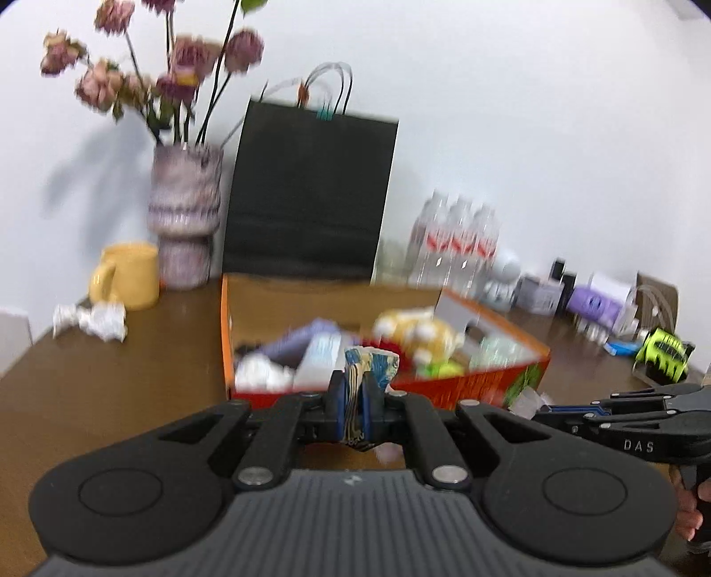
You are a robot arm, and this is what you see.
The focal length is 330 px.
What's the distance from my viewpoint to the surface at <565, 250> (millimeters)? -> The camera is 804 millimeters from the surface at <565, 250>.
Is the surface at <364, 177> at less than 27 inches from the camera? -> Yep
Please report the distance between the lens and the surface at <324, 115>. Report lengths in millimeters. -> I'd estimate 480 millimeters.
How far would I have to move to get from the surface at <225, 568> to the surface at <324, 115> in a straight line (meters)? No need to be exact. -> 0.56 meters or so.
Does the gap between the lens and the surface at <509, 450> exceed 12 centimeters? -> Nope
